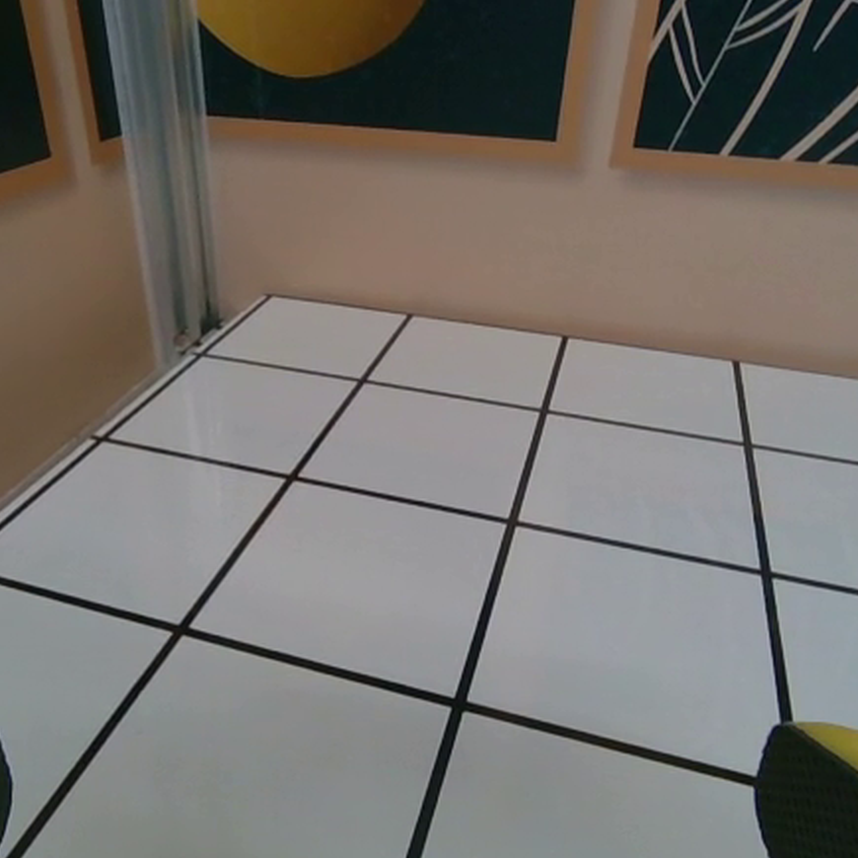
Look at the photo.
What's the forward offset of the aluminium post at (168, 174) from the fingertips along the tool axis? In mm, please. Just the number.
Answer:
431
